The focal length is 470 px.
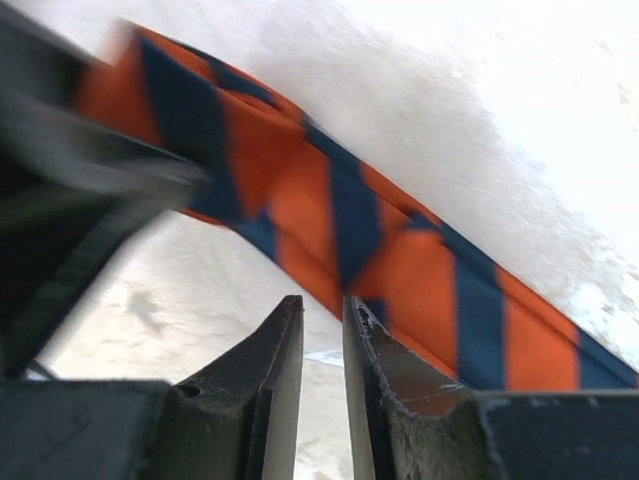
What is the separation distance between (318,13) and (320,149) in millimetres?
49

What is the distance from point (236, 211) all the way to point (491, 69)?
0.326 feet

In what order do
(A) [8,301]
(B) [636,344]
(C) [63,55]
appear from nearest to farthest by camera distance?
(A) [8,301] → (C) [63,55] → (B) [636,344]

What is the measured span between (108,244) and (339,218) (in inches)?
3.58

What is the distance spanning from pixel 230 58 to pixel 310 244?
0.259 ft

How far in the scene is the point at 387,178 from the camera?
0.574 ft

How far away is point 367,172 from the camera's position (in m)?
0.175

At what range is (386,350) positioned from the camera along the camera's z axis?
0.097 metres

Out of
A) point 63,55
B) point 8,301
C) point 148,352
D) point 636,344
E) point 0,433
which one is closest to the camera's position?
point 0,433

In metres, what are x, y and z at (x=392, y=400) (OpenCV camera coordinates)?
(0.011, 0.024, 0.068)

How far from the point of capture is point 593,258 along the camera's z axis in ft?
0.528

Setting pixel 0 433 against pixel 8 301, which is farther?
pixel 8 301

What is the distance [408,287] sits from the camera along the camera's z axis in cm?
17.7

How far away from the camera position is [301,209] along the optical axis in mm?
184

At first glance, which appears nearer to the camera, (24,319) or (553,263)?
(24,319)

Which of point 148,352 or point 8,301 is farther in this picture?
point 148,352

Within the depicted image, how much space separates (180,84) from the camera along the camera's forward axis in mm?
116

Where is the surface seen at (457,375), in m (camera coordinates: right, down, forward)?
(0.053, 0.052, 0.178)

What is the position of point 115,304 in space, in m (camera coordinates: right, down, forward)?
(-0.098, 0.031, 0.223)

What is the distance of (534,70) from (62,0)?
0.625 ft

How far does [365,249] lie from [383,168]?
31mm

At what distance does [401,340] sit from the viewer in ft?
0.597

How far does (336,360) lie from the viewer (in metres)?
0.197
